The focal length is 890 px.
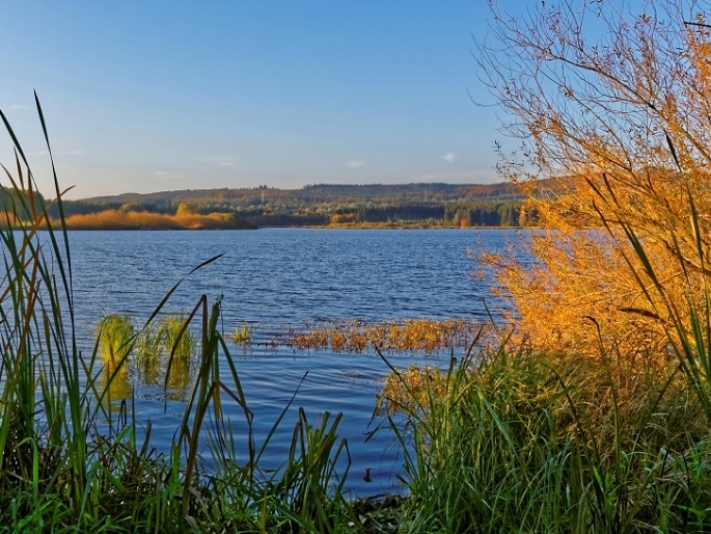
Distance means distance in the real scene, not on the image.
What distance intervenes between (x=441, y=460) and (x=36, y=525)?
1.80m

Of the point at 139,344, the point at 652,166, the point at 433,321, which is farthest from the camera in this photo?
the point at 433,321

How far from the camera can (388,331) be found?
15.0m

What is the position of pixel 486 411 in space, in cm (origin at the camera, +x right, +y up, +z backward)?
(61, -68, -425)

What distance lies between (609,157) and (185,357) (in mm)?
5879

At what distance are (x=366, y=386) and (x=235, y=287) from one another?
17171 millimetres

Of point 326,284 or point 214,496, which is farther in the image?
point 326,284

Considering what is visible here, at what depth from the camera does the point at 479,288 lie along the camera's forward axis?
1097 inches

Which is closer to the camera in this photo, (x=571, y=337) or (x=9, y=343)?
(x=9, y=343)

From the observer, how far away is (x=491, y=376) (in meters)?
4.52

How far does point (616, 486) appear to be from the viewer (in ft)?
8.35

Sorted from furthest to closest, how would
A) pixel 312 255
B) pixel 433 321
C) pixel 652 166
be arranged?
pixel 312 255 → pixel 433 321 → pixel 652 166

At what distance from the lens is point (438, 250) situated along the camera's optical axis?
6069cm

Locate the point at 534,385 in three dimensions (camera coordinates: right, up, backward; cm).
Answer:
(92, -62, -470)

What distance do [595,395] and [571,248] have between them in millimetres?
4083

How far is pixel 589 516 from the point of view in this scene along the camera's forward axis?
8.23 feet

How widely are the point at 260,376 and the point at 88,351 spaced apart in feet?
9.74

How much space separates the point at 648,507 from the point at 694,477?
321 mm

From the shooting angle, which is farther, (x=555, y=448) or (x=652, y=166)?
(x=652, y=166)

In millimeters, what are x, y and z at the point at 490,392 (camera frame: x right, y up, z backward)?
(660, -615, -4437)

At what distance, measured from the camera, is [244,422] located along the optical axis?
8.20 metres

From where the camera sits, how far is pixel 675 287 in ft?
22.1

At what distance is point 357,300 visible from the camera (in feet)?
76.6
